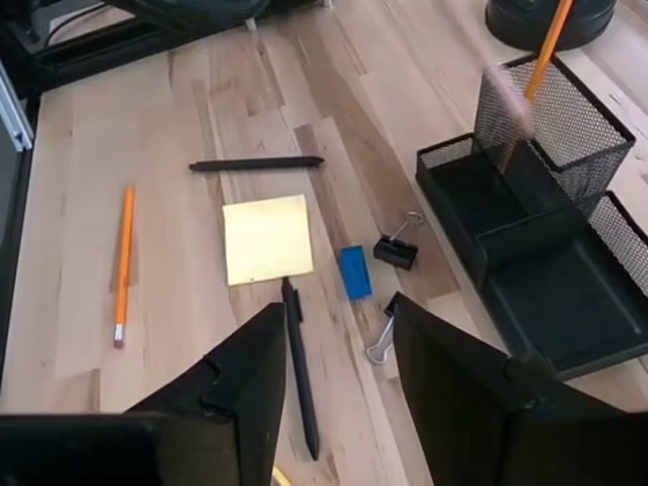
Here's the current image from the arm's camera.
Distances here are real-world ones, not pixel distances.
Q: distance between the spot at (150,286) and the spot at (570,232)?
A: 0.358 metres
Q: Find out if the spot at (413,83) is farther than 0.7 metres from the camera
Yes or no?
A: no
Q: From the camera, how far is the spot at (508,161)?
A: 0.343 metres
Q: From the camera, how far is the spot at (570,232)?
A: 0.346 metres
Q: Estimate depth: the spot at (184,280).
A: 0.396 metres
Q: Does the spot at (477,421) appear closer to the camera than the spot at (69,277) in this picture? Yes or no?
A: yes
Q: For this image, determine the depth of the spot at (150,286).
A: 0.397 metres
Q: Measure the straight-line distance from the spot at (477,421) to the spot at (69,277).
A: 0.444 metres
